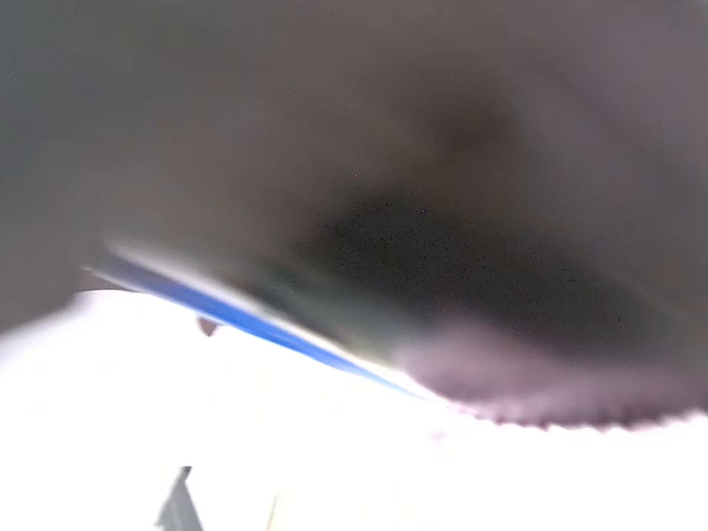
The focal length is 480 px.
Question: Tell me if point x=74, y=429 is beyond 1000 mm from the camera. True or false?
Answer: False.

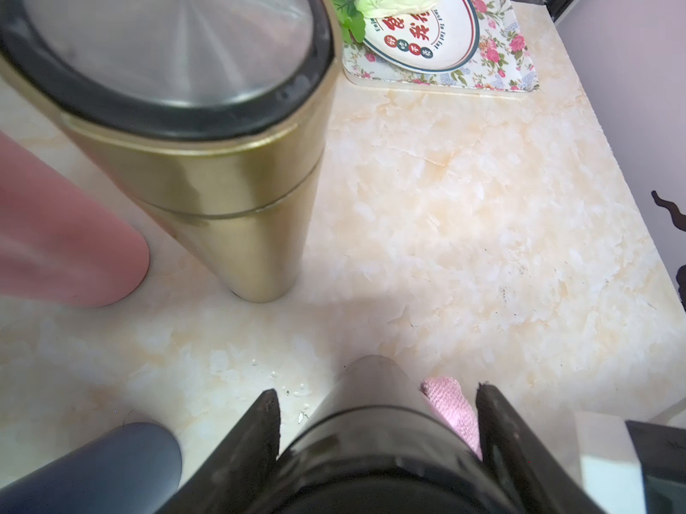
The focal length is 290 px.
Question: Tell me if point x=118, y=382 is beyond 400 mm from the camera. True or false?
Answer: False.

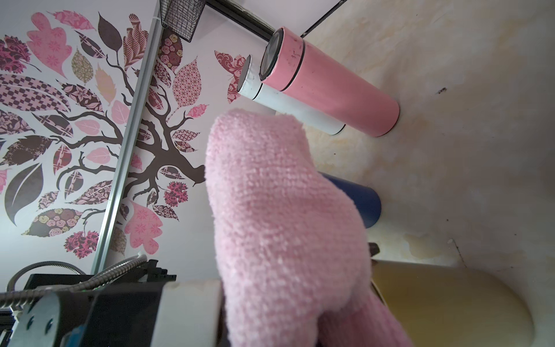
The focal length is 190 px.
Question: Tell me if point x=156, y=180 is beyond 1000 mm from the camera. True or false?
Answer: False.

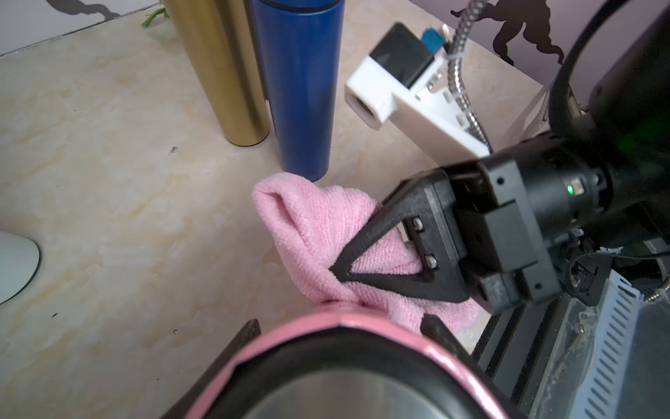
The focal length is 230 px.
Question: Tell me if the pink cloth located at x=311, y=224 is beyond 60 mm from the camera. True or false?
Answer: True.

